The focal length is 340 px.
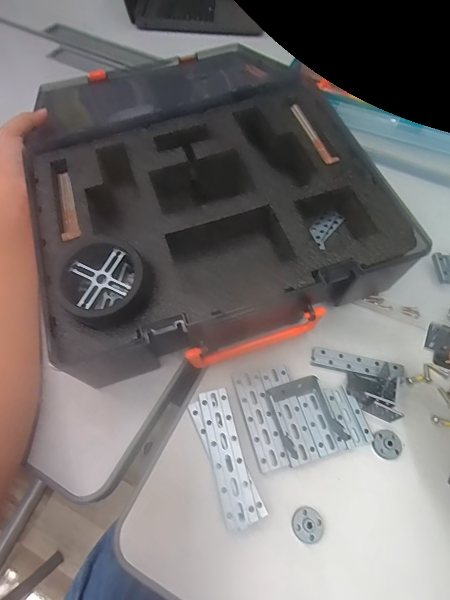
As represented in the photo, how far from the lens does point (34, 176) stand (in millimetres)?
319

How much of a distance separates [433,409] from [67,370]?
11.70 inches

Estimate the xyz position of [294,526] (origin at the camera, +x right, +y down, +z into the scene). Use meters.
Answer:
(0.050, 0.163, 0.245)

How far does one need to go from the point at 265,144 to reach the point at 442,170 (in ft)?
0.853

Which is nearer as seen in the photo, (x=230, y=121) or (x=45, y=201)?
(x=45, y=201)

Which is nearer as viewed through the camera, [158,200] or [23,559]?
[158,200]

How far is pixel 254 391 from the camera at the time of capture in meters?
0.288

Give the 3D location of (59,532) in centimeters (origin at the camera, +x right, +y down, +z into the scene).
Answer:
(-36.2, 50.9, 74.3)

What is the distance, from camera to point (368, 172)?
31.0 cm

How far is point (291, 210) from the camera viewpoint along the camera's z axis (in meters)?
0.292

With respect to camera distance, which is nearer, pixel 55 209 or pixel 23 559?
pixel 55 209

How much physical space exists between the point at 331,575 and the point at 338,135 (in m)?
0.366

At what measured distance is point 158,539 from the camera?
0.804 ft

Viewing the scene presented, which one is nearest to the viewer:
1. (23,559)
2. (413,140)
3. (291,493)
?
(291,493)

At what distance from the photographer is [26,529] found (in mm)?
751

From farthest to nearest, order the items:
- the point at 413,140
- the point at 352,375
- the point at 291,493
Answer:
1. the point at 413,140
2. the point at 352,375
3. the point at 291,493

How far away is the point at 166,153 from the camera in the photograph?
0.327 metres

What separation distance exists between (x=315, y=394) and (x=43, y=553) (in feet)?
2.625

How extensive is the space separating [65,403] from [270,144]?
0.303 m

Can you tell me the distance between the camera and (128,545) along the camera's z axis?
241mm

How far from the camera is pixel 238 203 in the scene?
0.973ft

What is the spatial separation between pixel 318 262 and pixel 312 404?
0.386ft

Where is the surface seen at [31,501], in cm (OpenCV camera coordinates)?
(-43.2, 44.9, 75.8)
